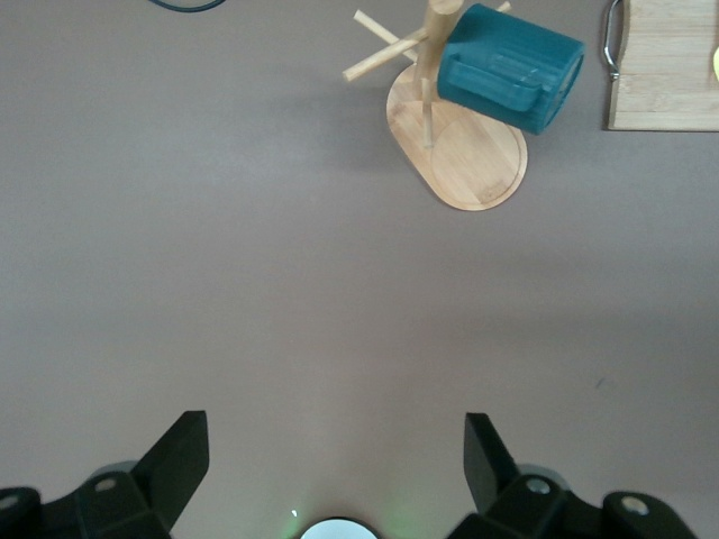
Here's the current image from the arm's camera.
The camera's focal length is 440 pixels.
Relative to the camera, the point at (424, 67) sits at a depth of 44.2 centimeters.
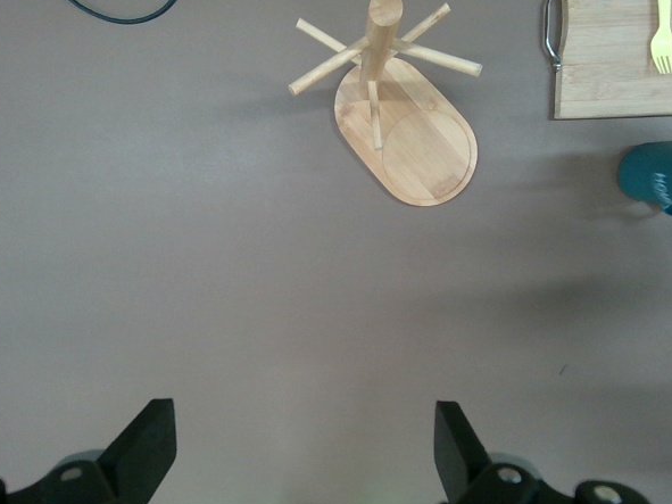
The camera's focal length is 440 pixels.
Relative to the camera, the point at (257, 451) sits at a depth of 67.8 centimeters.
